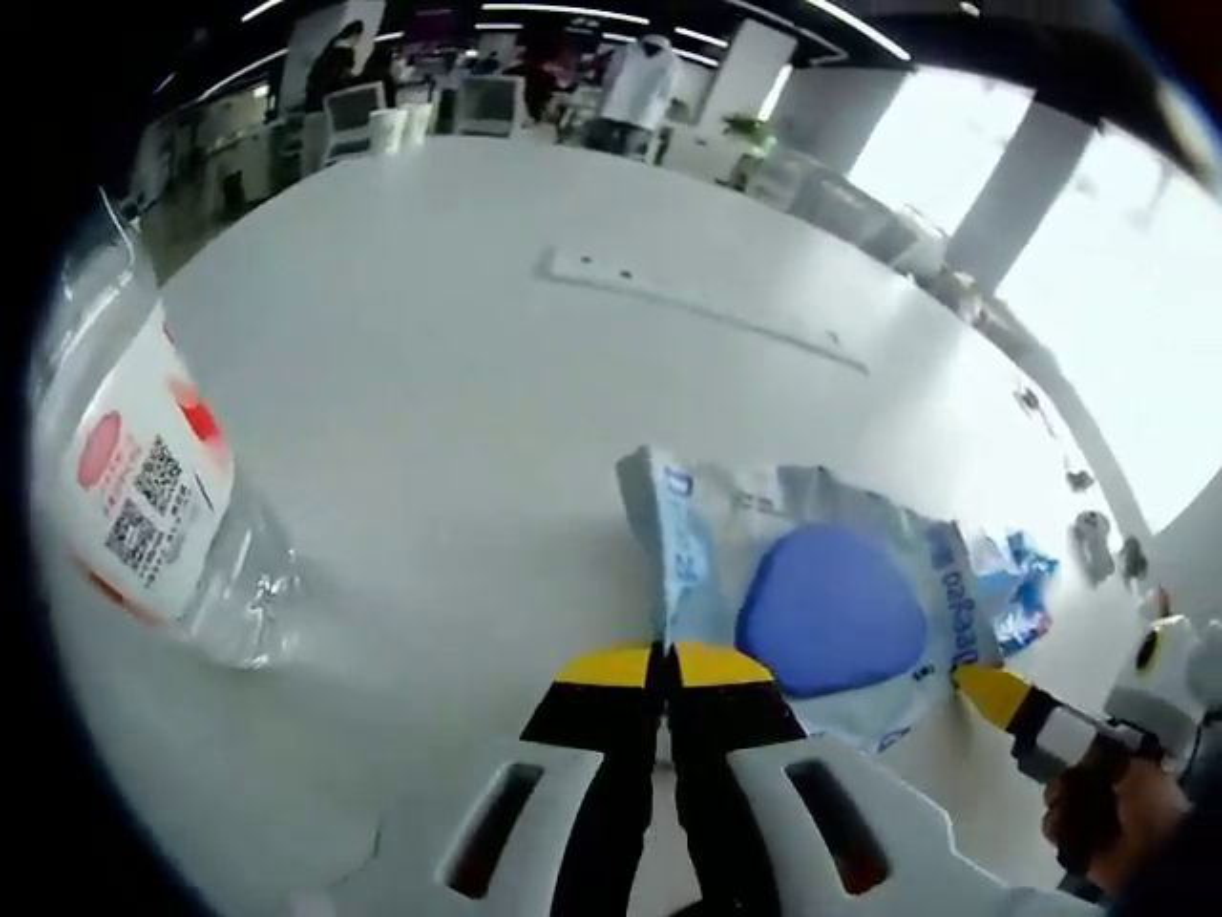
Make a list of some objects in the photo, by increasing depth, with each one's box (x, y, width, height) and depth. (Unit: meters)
1. white plastic strip: [538, 246, 333, 130], 0.270 m
2. green potted plant: [724, 113, 51, 78], 2.229 m

